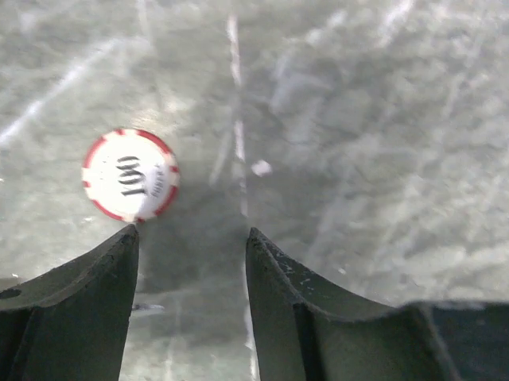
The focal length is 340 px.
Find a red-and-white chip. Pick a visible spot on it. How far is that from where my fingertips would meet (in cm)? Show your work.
Where the fingertips would meet: at (192, 233), depth ≈ 14.9 cm
Red-and-white chip: at (129, 171), depth ≈ 14.8 cm
Forward = object depth - fingertip depth = 14.8 - 14.9 = -0.1 cm
Right of the fingertips ≈ -2.7 cm
Down from the fingertips ≈ -2.7 cm
Distance = √(forward² + right² + down²) = √((-0.1)² + (-2.7)² + (-2.7)²) = 3.8 cm
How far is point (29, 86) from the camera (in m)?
0.141
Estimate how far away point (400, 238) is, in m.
0.153
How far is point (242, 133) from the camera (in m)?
0.144
